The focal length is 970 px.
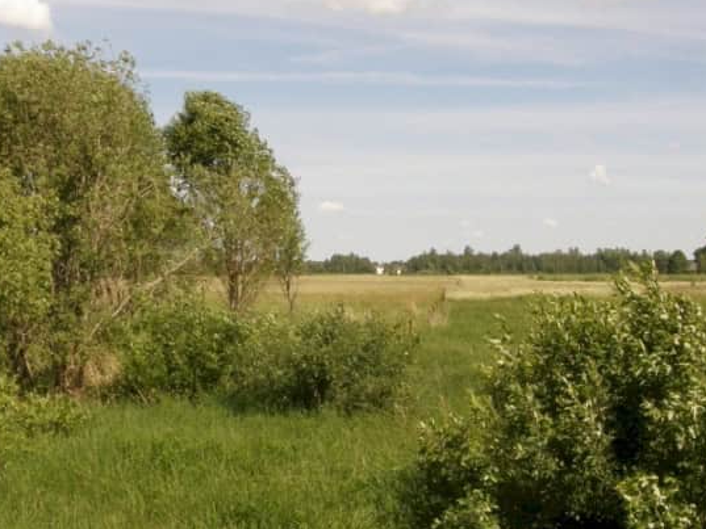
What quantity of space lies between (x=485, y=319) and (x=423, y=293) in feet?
57.1

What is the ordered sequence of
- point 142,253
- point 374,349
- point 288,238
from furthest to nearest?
1. point 288,238
2. point 142,253
3. point 374,349

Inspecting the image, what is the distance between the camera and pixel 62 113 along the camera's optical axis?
16.6 meters

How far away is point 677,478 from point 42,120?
502 inches

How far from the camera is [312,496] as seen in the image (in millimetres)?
10045

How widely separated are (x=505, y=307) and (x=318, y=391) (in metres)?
37.7

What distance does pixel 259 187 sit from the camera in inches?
1072

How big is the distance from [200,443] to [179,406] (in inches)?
108

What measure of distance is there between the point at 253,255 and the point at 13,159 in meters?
10.7

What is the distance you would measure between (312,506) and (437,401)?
19.6 feet

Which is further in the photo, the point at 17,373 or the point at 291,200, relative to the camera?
the point at 291,200

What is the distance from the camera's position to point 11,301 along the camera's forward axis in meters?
13.2

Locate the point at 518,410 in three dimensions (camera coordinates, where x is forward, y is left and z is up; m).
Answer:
(7.82, -1.30, -1.15)

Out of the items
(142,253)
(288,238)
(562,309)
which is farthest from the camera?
(288,238)

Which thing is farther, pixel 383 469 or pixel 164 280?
pixel 164 280

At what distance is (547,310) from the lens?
8587mm

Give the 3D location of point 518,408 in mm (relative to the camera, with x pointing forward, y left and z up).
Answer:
(7828, -1298, -1140)

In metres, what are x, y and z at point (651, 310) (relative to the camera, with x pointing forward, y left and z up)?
(8.05, -2.40, -0.37)

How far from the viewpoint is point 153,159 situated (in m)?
18.7

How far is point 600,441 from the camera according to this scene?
748cm

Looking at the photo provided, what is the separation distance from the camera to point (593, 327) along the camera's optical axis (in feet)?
27.0

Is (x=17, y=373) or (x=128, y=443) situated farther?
(x=17, y=373)

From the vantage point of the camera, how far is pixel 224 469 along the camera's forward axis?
1134cm
